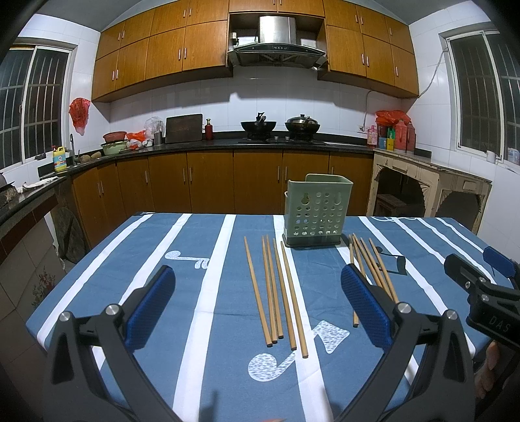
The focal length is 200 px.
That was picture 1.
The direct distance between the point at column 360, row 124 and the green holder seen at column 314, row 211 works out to 201 cm.
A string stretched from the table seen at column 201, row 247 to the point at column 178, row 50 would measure 187 cm.
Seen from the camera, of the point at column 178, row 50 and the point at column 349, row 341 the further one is the point at column 178, row 50.
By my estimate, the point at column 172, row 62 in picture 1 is 130 cm from the camera.
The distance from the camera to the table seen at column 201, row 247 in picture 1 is 40 cm.
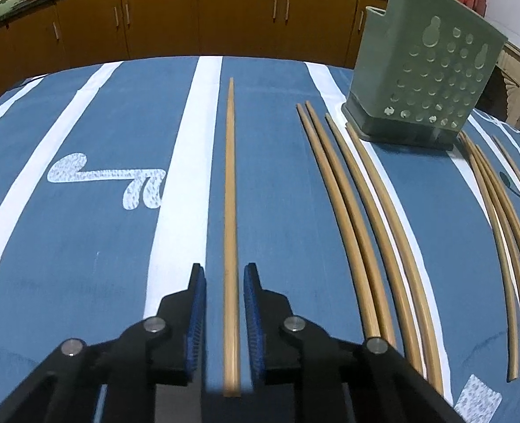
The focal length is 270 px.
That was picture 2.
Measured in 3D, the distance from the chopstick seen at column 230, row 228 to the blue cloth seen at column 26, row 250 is 13 cm.
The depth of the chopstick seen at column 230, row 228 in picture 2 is 15 cm.
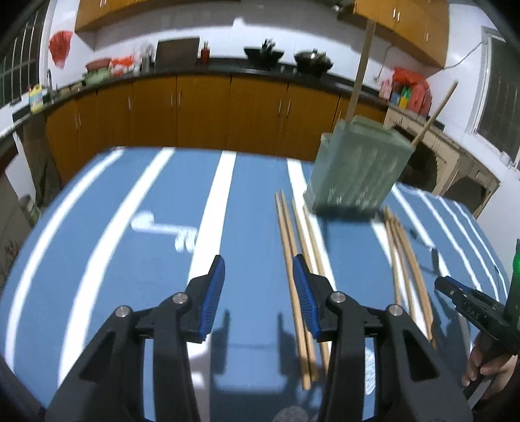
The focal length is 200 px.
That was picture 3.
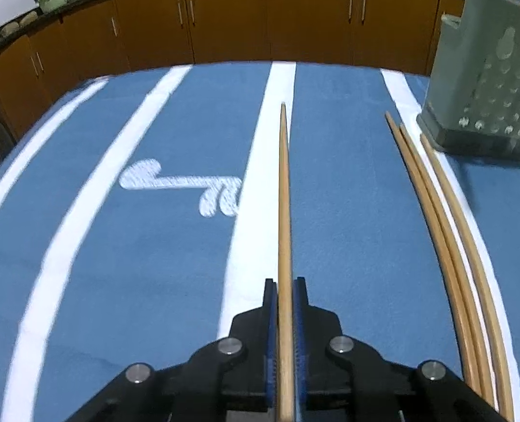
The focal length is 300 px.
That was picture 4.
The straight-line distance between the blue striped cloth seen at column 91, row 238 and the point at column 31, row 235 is 6 cm.
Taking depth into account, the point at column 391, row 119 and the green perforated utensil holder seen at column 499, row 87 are 10 cm apart.
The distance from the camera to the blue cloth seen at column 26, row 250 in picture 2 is 12 cm.
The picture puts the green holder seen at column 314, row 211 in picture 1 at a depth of 38 cm.
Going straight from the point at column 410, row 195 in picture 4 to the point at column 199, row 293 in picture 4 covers 15 cm.
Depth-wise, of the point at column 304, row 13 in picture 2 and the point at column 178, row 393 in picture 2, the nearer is the point at column 178, row 393 in picture 2.
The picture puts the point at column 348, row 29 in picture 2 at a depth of 108 cm.
